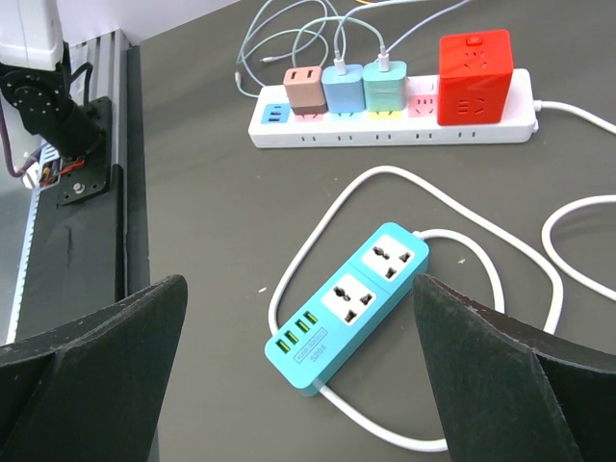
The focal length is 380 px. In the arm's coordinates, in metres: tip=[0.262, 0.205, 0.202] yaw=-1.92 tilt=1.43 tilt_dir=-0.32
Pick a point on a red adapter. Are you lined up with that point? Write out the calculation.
Red adapter: pixel (475, 62)
Going straight down, the gripper lands at: (348, 378)
Error right in the picture ≈ 0.137 m
Error up in the picture ≈ 0.240 m
Picture right, in the arm's axes = (cos(yaw), sin(yaw)) = (cos(-1.92), sin(-1.92)) = (-0.342, -0.940)
Picture up, in the arm's axes = (-sin(yaw), cos(yaw)) = (0.940, -0.342)
Move = error right * picture right + error up * picture up = 0.137 * (-0.342, -0.940) + 0.240 * (0.940, -0.342) = (0.179, -0.211) m
Goal = tip + move = (0.262, 0.205) + (0.179, -0.211) = (0.441, -0.006) m
Distance to move = sqrt(0.179^2 + (-0.211)^2) = 0.277 m
Lined up (within 0.02 m)? 0.277 >= 0.02, so no
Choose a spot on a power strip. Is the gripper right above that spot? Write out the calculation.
Power strip: pixel (325, 331)
Going straight down, the gripper lands at: (348, 378)
Error right in the picture ≈ -0.013 m
Error up in the picture ≈ 0.029 m
Picture right, in the arm's axes = (cos(yaw), sin(yaw)) = (cos(-1.92), sin(-1.92)) = (-0.342, -0.940)
Picture up, in the arm's axes = (-sin(yaw), cos(yaw)) = (0.940, -0.342)
Move = error right * picture right + error up * picture up = -0.013 * (-0.342, -0.940) + 0.029 * (0.940, -0.342) = (0.032, 0.002) m
Goal = tip + move = (0.262, 0.205) + (0.032, 0.002) = (0.294, 0.207) m
Distance to move = sqrt(0.032^2 + 0.002^2) = 0.032 m
Lined up (within 0.02 m)? 0.032 >= 0.02, so no
